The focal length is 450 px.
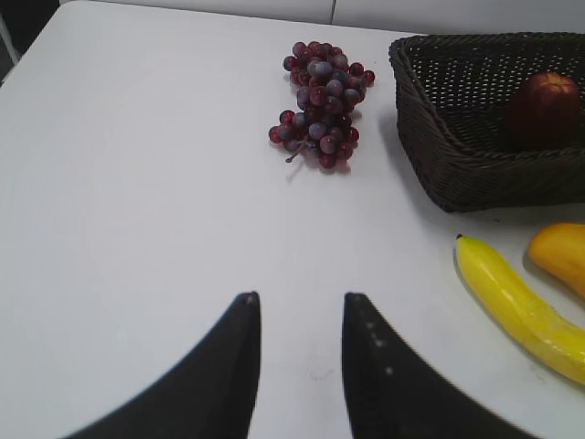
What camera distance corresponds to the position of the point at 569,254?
0.373m

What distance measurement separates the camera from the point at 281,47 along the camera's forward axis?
0.593 m

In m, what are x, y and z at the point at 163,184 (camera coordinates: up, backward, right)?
(0.019, -0.418, -0.120)

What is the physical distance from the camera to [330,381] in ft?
1.045

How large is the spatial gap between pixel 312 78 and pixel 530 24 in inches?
16.73

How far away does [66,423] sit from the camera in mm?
284

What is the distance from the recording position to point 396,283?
378 millimetres

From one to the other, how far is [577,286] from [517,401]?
116 millimetres

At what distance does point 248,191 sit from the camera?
1.388ft

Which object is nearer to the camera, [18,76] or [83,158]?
[83,158]

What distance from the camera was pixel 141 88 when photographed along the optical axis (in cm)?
50.7

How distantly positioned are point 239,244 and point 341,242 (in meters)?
0.089

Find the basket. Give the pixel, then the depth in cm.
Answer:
[439, 138], 37.1 cm

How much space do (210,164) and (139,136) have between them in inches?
3.20

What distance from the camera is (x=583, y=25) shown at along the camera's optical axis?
2.269ft

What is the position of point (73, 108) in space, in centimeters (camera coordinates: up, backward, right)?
(10.1, -47.4, -22.9)

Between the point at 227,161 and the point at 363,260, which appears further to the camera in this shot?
the point at 227,161

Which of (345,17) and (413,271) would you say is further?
(345,17)
